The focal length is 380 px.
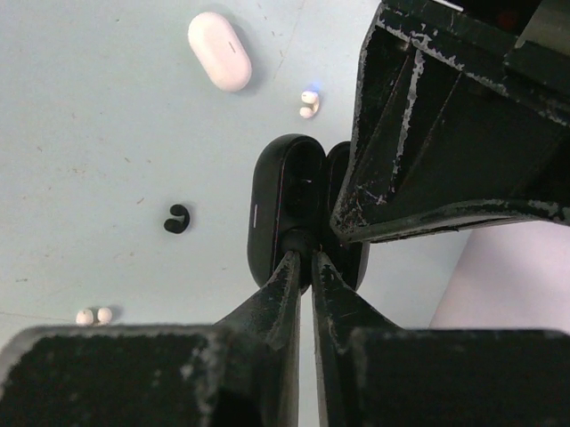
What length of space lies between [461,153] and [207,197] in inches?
11.97

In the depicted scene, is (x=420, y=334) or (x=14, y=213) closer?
(x=420, y=334)

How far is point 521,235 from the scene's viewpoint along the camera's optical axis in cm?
51.7

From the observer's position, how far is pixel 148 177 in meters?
0.347

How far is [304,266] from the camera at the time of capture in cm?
14.2

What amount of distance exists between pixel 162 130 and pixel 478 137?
0.301 m

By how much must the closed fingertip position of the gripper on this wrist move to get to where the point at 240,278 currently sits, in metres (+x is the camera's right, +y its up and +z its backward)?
(-0.055, -0.052, -0.263)

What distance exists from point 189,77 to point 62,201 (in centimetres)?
14.8

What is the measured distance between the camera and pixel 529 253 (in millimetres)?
501

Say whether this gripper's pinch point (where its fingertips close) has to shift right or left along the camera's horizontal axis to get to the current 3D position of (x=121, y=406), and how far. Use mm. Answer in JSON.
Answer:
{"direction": "left", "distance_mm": 22}

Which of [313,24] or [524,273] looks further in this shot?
[524,273]

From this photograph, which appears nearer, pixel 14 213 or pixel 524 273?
pixel 14 213

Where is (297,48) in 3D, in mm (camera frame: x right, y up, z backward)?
(13, 165, -381)

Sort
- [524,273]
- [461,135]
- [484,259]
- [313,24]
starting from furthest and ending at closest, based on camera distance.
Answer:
[484,259] → [524,273] → [313,24] → [461,135]

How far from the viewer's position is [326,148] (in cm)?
42.2

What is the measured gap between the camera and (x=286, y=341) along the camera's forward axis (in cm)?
6.8

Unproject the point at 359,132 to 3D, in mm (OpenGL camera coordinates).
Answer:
(25, 27, -126)

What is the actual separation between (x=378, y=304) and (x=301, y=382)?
0.144 meters

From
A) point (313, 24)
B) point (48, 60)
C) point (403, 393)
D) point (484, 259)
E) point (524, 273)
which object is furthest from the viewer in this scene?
point (484, 259)

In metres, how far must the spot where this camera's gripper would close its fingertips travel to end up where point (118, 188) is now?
0.245

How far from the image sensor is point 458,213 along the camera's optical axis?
92 mm

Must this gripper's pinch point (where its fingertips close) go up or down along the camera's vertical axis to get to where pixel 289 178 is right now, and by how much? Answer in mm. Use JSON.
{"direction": "up", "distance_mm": 31}

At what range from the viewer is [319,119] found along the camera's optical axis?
411 millimetres

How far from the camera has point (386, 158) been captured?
0.120m

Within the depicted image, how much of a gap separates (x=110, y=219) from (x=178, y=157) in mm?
80

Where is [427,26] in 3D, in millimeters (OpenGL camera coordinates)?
(34, 44, -88)

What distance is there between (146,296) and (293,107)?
0.236m
